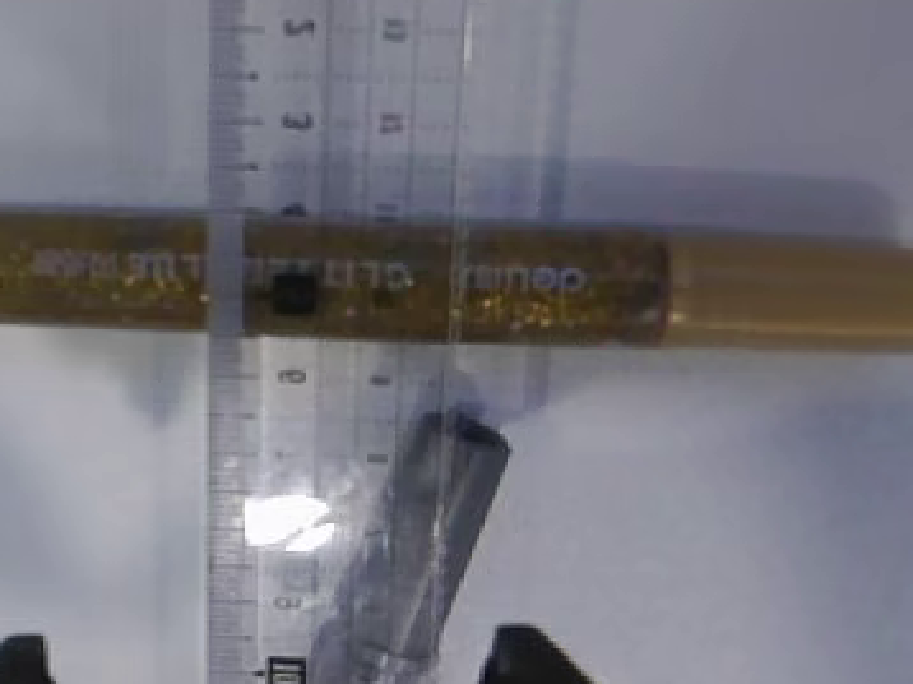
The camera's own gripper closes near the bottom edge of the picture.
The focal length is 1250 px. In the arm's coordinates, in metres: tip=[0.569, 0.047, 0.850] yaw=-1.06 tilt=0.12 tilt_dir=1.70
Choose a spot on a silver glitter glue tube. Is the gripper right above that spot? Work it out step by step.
Silver glitter glue tube: at (381, 636)
Going straight down, the gripper lands at: (288, 490)
Gap right in the picture: about 0.013 m
Gap up in the picture: about -0.020 m
Picture right, in the arm's axes = (cos(yaw), sin(yaw)) = (cos(-1.06), sin(-1.06)) = (0.489, -0.872)
Picture up, in the arm's axes = (-sin(yaw), cos(yaw)) = (0.872, 0.489)
Move = gap right * picture right + gap up * picture up = 0.013 * (0.489, -0.872) + (-0.020) * (0.872, 0.489) = (-0.011, -0.021) m
Goal = tip + move = (0.569, 0.047) + (-0.011, -0.021) = (0.558, 0.026) m
Length of the move = sqrt((-0.011)^2 + (-0.021)^2) = 0.024 m
Lined up (within 0.02 m)? 0.024 >= 0.02, so no
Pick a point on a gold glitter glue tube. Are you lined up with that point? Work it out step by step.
Gold glitter glue tube: at (478, 284)
Going straight down, the gripper lands at: (288, 490)
Gap right in the picture: about 0.022 m
Gap up in the picture: about 0.027 m
Picture right, in the arm's axes = (cos(yaw), sin(yaw)) = (cos(-1.06), sin(-1.06)) = (0.489, -0.872)
Picture up, in the arm's axes = (-sin(yaw), cos(yaw)) = (0.872, 0.489)
Move = gap right * picture right + gap up * picture up = 0.022 * (0.489, -0.872) + 0.027 * (0.872, 0.489) = (0.034, -0.006) m
Goal = tip + move = (0.569, 0.047) + (0.034, -0.006) = (0.603, 0.041) m
Length of the move = sqrt(0.034^2 + (-0.006)^2) = 0.035 m
Lined up (within 0.02 m)? 0.035 >= 0.02, so no
